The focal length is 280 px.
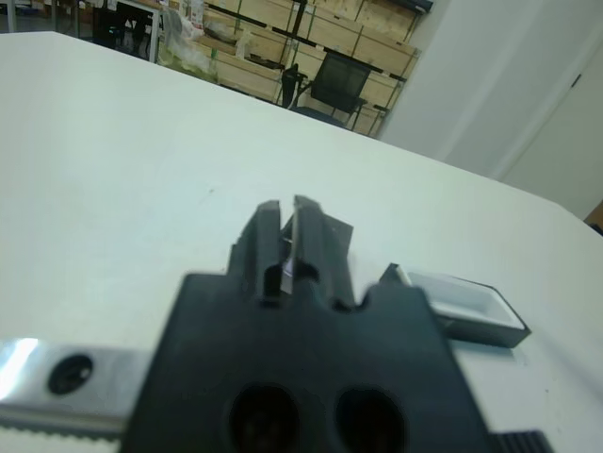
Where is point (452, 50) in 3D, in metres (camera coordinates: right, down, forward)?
(1.641, -1.768, 2.731)

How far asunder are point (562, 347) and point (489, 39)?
11.494ft

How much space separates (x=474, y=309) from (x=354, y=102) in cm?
293.6

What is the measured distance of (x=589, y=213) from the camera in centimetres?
232.0

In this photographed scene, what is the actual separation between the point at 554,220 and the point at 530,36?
312.9cm

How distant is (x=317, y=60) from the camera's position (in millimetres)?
3038

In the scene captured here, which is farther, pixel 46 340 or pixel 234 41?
pixel 234 41

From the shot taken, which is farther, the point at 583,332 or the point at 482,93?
the point at 482,93

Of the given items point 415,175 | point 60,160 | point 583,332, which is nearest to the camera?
point 60,160

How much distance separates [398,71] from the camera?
310.4cm

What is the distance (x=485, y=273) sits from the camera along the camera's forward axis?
12.42 inches

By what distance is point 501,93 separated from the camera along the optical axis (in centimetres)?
281.5

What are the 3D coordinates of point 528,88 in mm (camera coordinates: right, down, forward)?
(2434, -1418, 2744)

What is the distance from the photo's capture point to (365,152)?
0.585 meters

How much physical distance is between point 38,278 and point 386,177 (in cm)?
47.6

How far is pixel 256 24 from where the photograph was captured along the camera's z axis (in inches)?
119.41

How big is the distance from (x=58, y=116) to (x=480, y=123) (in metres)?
3.696

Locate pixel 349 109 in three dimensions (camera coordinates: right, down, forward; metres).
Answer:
(0.626, -1.206, 2.829)

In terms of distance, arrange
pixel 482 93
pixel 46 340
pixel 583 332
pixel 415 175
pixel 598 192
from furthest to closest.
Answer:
1. pixel 482 93
2. pixel 598 192
3. pixel 415 175
4. pixel 583 332
5. pixel 46 340

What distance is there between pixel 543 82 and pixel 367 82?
5.653 feet

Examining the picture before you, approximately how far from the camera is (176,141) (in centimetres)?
34.3

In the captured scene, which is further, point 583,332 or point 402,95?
point 402,95

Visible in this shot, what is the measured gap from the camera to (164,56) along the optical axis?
105.56 inches
